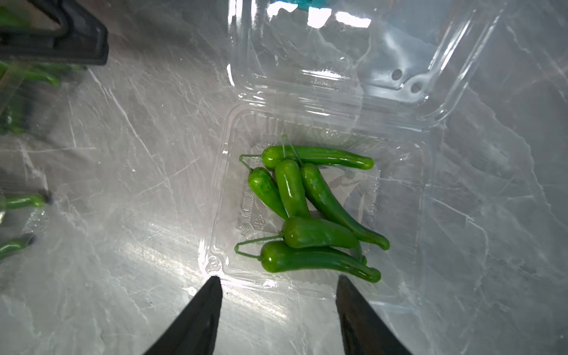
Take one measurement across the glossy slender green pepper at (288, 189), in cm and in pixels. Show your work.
Actual size: about 2.2 cm
Endpoints: (279, 192), (303, 186)
Size in pixels = sqrt((303 - 279)^2 + (192 - 186)^2) = 25 px
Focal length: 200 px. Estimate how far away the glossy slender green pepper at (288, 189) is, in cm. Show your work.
Distance from the camera = focal length * actual size / size in pixels = 200 * 2.2 / 25 = 17.6 cm
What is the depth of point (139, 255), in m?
0.200
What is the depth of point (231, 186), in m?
0.209
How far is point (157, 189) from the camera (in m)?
0.206
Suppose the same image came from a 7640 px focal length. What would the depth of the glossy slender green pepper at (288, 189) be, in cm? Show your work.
Distance from the camera = focal length * actual size / size in pixels = 7640 * 2.2 / 25 = 672.3 cm
